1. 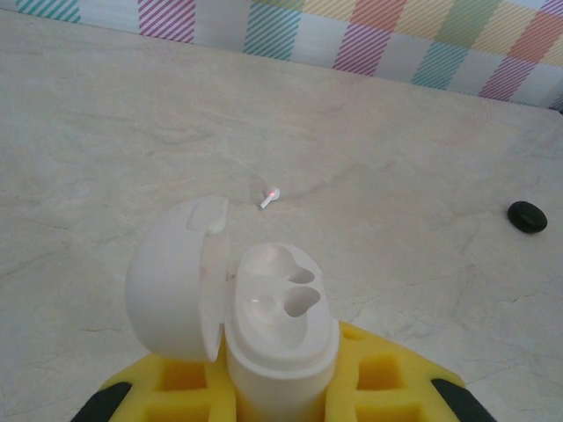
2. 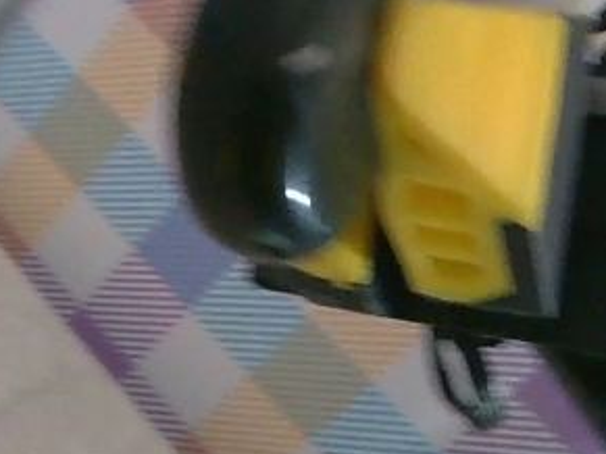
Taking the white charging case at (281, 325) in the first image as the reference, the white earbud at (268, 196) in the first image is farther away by 31.9 cm.
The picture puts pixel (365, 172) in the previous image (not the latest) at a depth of 46.5 cm.
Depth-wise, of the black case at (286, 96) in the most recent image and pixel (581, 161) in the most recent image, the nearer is the black case at (286, 96) in the most recent image.
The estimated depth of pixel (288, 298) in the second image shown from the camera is 80.7 cm.
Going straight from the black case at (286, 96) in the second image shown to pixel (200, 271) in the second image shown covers 73.7 cm.
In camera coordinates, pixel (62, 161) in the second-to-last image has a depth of 35.6 cm.
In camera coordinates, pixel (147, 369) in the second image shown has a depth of 84.6 cm.
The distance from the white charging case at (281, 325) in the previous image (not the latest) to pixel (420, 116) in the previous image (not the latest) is 62.8 cm.
